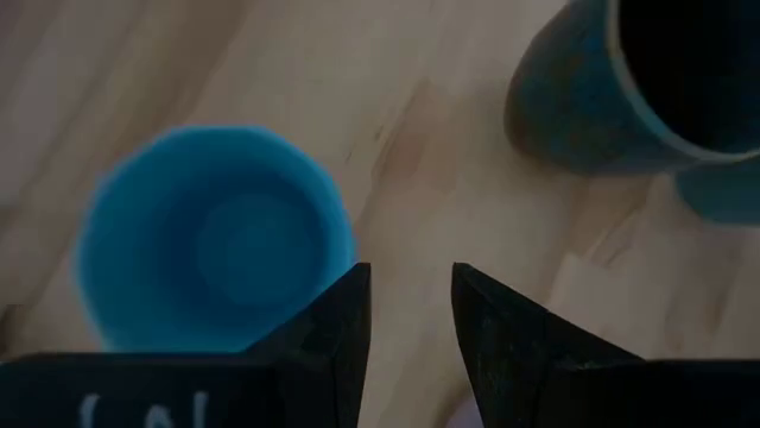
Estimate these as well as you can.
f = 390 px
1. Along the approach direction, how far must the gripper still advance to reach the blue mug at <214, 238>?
10 cm
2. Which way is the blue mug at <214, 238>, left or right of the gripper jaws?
Left
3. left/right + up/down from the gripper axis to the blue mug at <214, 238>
10 cm to the left, 3 cm down
